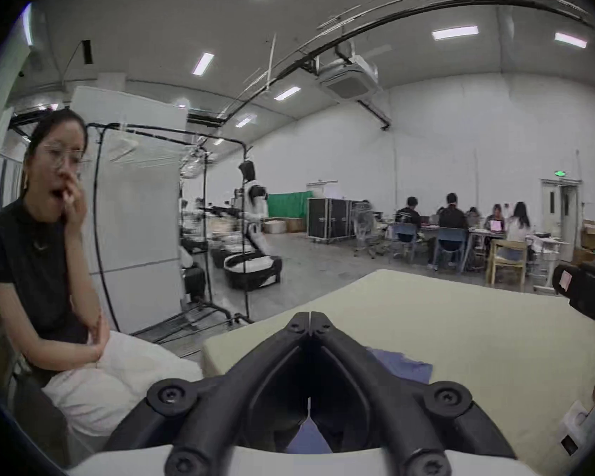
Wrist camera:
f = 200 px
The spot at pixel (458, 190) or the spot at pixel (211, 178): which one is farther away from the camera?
The spot at pixel (211, 178).

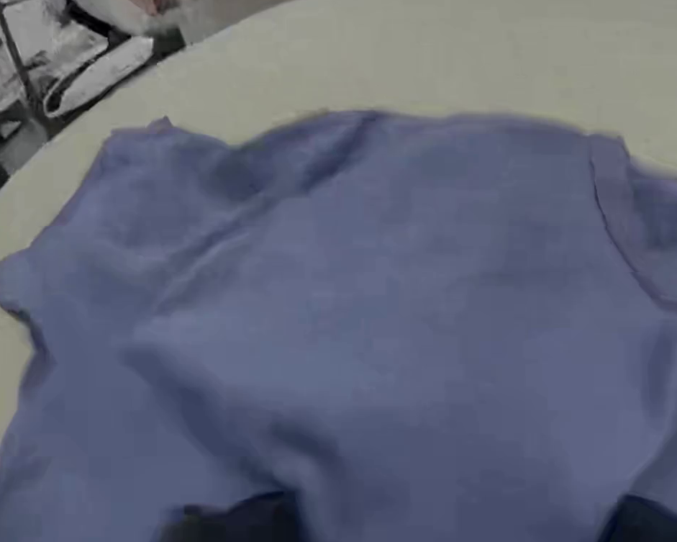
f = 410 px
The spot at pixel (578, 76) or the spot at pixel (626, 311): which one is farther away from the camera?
The spot at pixel (578, 76).

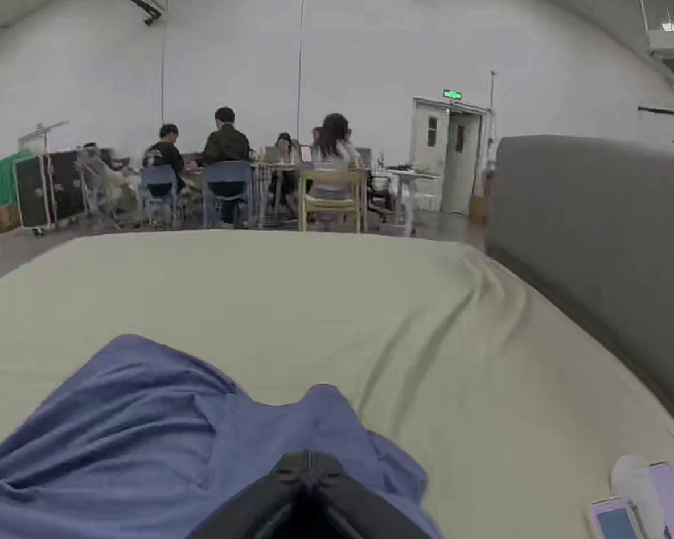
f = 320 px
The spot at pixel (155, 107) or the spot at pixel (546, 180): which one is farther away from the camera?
The spot at pixel (155, 107).

